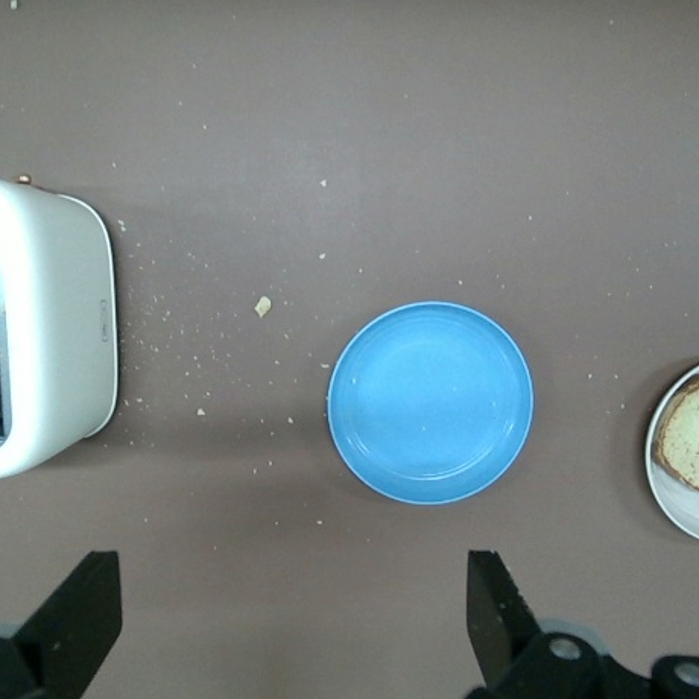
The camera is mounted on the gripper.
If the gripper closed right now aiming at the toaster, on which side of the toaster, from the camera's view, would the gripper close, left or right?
Right.

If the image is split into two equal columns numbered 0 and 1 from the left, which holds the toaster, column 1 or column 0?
Column 0.

